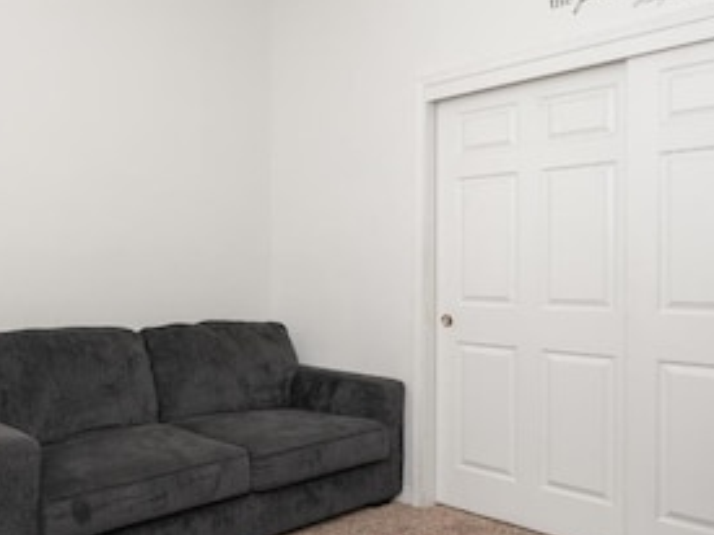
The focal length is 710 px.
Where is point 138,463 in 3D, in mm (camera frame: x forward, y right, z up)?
(2492, -806, -720)

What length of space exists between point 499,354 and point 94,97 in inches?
91.0

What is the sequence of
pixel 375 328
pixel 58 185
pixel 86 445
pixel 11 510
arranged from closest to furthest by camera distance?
pixel 11 510, pixel 86 445, pixel 58 185, pixel 375 328

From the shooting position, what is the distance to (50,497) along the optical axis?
2.17 meters

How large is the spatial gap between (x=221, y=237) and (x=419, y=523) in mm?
1813

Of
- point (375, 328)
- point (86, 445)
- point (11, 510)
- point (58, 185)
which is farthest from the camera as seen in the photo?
point (375, 328)

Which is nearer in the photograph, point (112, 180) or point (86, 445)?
point (86, 445)

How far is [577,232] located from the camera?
3.30 meters

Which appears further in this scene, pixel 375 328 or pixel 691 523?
pixel 375 328

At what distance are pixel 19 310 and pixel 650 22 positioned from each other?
9.39 ft

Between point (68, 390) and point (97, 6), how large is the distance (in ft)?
6.27

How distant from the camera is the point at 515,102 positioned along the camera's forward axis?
3474 mm

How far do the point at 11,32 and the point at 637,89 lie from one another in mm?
2656

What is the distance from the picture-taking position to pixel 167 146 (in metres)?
3.72

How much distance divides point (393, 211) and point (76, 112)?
1.67m

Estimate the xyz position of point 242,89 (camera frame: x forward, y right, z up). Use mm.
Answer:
(4154, -700, 1048)

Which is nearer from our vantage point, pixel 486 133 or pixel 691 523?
pixel 691 523

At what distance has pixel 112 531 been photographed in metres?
2.35

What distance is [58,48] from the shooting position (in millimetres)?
3195

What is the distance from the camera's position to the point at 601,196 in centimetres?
325

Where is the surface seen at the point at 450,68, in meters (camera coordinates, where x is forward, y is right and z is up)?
(3.56, 0.39, 0.94)

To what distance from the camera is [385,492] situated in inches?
139

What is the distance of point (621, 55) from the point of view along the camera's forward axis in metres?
3.12
